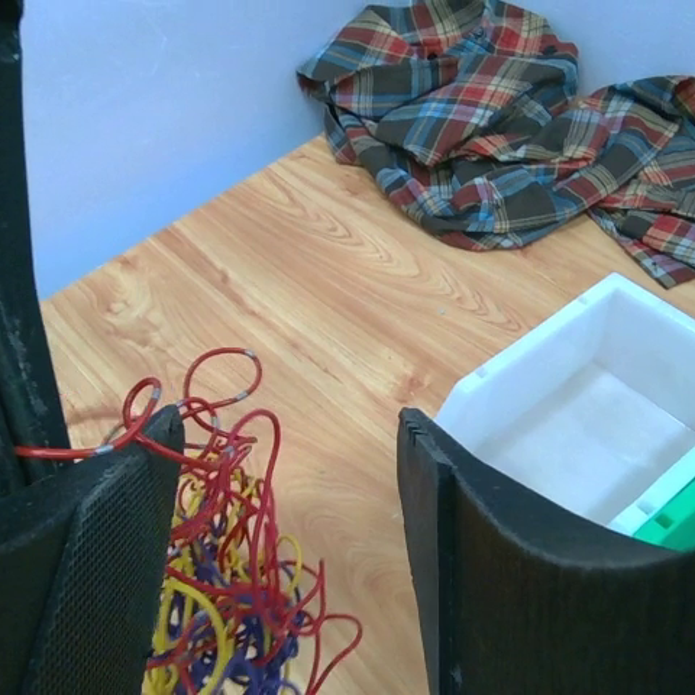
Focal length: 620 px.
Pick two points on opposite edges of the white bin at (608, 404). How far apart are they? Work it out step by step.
True size ≈ 12.1 cm
Opposite edges: (543, 322), (689, 481)
Size in the image = √((689 − 543)² + (481 − 322)²) = 216 px
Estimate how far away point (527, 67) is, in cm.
62.8
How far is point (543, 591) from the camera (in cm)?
5.6
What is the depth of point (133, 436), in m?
0.120
